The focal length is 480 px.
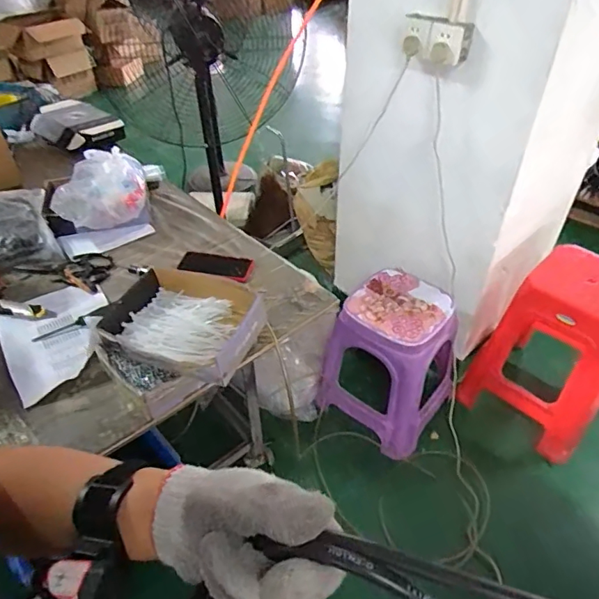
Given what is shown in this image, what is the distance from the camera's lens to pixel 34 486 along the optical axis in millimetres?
377

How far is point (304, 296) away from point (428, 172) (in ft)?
2.542

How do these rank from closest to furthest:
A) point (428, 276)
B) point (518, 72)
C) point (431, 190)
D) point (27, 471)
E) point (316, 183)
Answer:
point (27, 471) → point (518, 72) → point (431, 190) → point (428, 276) → point (316, 183)

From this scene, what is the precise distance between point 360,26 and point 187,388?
1239mm

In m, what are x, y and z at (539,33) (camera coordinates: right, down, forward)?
(0.584, -0.646, 1.177)

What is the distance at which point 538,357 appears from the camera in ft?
6.294

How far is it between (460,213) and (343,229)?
45.1cm

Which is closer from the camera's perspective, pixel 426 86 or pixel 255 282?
pixel 255 282

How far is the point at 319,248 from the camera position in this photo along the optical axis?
216.7cm

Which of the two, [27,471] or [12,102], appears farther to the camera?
[12,102]

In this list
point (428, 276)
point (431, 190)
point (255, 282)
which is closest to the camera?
point (255, 282)

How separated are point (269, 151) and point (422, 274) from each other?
3.714 ft

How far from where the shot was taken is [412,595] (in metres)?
0.225

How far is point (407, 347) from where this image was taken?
1345 millimetres

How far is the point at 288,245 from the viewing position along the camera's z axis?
91.35 inches

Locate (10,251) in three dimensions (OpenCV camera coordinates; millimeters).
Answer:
(-643, -108, 1079)

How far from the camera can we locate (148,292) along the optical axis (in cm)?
91.8

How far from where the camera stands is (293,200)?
2.215 meters

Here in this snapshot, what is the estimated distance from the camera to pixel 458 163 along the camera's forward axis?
1495mm

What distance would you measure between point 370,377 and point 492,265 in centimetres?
63.5

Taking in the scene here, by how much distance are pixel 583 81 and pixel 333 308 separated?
3.074 feet

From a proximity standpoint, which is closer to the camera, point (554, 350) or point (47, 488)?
point (47, 488)

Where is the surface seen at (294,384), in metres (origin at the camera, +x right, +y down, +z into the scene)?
(-0.017, 0.278, 1.590)
